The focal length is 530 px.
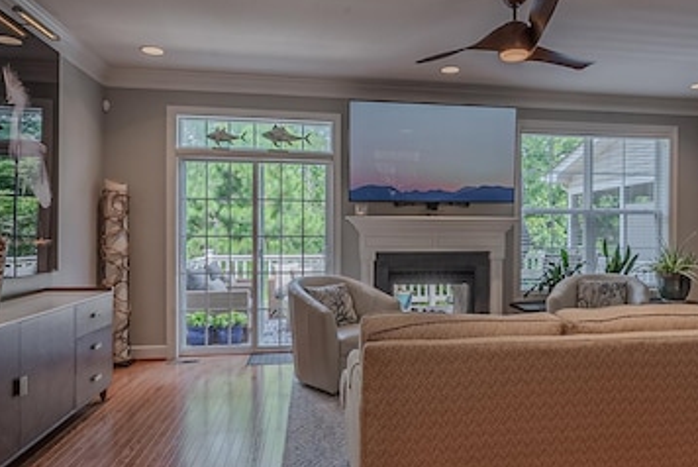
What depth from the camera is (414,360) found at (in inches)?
69.4

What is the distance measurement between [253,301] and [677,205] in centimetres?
456

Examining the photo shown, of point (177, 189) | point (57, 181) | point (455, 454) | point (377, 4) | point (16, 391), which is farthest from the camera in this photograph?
point (177, 189)

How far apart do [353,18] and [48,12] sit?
6.61 ft

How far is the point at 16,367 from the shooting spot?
8.68 feet

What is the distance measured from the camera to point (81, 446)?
3.08m

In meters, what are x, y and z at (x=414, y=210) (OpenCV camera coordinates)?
(0.67, -0.22, 5.20)

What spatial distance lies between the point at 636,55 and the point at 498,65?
42.9 inches

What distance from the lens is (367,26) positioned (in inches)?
145

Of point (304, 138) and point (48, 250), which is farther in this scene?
point (304, 138)

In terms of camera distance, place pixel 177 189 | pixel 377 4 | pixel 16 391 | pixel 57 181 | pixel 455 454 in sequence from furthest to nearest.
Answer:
pixel 177 189 → pixel 57 181 → pixel 377 4 → pixel 16 391 → pixel 455 454

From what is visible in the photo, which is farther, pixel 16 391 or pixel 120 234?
pixel 120 234

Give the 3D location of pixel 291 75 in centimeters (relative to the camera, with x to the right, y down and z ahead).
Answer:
(-50, -144, 494)

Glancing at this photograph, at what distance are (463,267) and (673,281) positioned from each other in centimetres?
186

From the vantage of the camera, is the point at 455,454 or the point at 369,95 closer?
the point at 455,454

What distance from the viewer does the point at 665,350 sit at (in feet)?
6.03

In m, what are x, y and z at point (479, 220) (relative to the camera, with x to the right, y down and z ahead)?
(1.30, -0.13, 5.13)

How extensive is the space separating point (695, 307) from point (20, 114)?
12.6 ft

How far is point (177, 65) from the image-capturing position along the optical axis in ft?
15.7

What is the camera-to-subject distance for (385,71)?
15.6ft

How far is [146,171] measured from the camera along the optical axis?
500 centimetres

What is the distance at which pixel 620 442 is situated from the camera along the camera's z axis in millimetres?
1865

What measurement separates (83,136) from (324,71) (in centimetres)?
204
